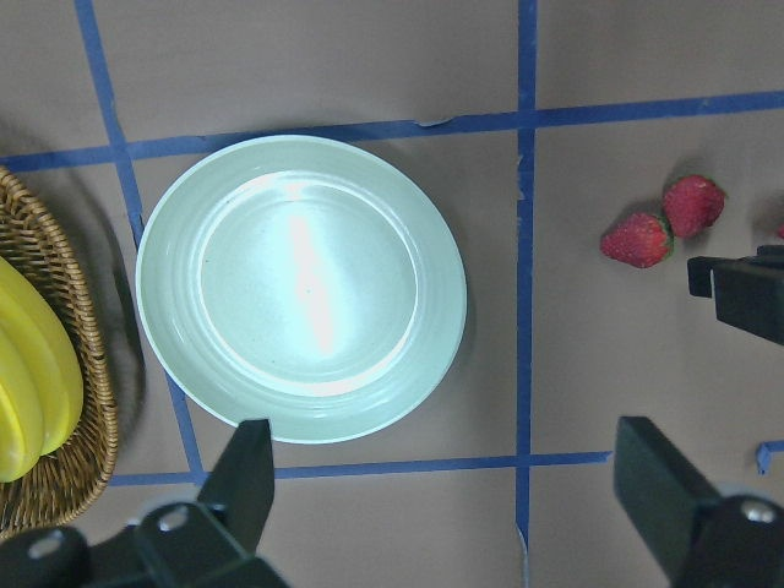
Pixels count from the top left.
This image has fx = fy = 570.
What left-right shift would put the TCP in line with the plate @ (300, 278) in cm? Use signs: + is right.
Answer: -7.8
